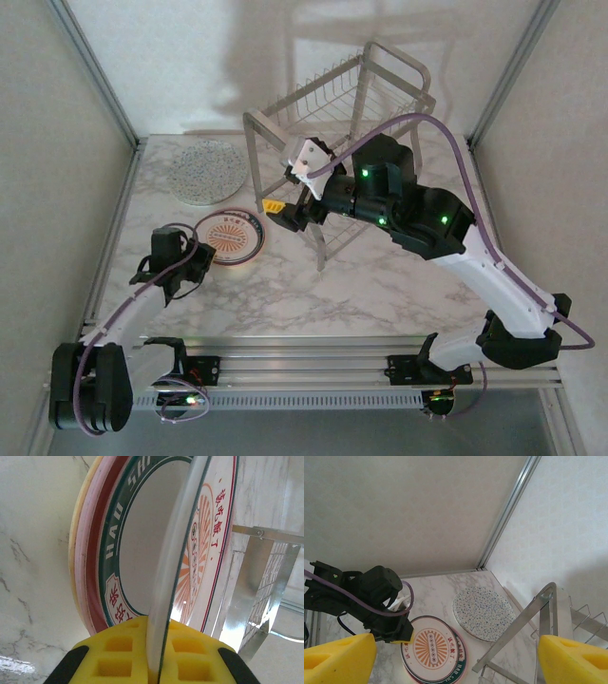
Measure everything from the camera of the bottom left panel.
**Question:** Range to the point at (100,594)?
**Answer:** It's 10.1 centimetres away.

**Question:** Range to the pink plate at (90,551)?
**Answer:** It's 8.6 centimetres away.

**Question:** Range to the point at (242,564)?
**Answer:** It's 25.6 centimetres away.

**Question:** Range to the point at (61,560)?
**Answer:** It's 11.8 centimetres away.

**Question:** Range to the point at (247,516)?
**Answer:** It's 33.6 centimetres away.

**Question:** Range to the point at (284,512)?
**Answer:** It's 52.4 centimetres away.

